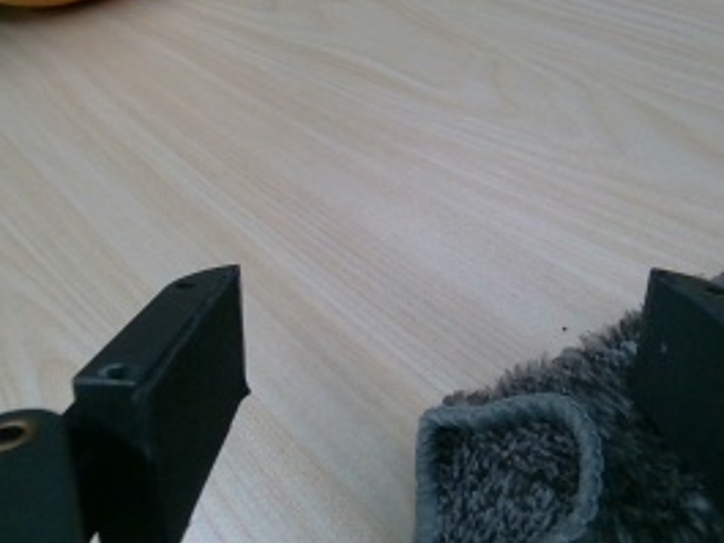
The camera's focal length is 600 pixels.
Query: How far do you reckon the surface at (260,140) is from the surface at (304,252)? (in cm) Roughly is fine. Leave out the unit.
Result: 6
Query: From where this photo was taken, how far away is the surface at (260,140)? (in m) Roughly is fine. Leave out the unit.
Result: 0.22
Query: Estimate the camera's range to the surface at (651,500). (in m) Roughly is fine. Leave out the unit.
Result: 0.10
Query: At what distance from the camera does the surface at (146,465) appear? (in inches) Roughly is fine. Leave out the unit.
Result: 3
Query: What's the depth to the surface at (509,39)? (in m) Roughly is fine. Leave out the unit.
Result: 0.23
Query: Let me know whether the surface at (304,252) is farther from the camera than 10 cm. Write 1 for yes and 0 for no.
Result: 1
